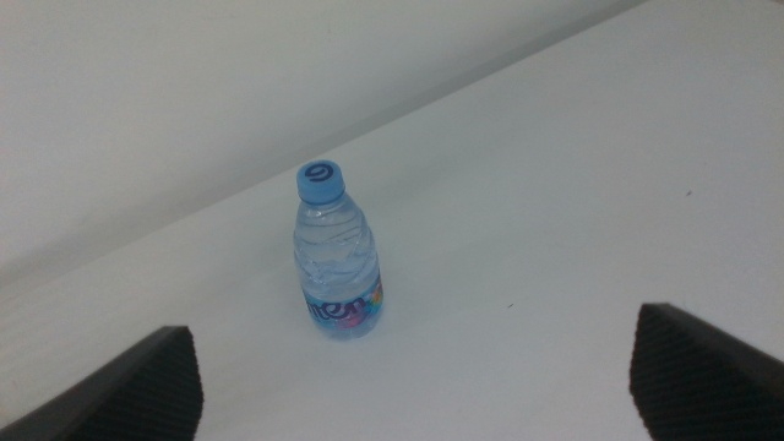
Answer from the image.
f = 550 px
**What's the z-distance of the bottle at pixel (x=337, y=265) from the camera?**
~40.7 centimetres.

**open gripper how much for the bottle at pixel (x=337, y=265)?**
~6.0 centimetres.

